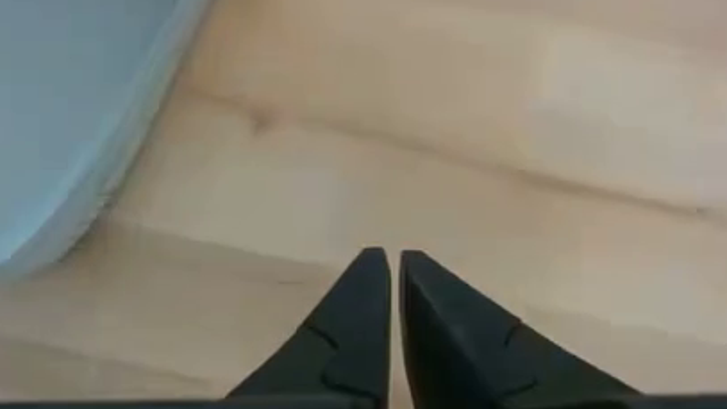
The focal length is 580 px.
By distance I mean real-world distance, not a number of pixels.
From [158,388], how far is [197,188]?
0.066 m

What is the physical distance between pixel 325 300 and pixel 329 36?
0.399 feet

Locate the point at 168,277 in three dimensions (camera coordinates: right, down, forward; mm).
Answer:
(-63, 23, 187)

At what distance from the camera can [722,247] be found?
0.184 metres

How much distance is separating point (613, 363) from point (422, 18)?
0.124m

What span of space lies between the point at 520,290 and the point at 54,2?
176mm

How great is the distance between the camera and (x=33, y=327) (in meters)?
0.188

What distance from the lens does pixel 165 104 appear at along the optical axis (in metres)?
0.184

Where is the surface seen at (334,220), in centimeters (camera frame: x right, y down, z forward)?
(-0.9, 0.5, 18.5)

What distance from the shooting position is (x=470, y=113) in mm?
183

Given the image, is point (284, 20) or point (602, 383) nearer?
point (602, 383)

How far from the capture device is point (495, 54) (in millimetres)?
182

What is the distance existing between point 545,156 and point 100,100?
0.143m

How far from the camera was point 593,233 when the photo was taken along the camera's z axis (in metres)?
0.184

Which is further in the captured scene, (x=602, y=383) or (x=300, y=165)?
(x=300, y=165)

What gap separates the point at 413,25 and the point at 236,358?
120 millimetres

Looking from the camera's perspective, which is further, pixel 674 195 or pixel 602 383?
pixel 674 195

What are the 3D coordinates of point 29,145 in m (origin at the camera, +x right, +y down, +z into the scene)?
(-0.109, -0.019, 0.186)

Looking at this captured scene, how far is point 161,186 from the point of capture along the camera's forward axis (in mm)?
186

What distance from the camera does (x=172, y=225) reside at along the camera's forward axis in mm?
186

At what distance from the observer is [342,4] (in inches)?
7.16
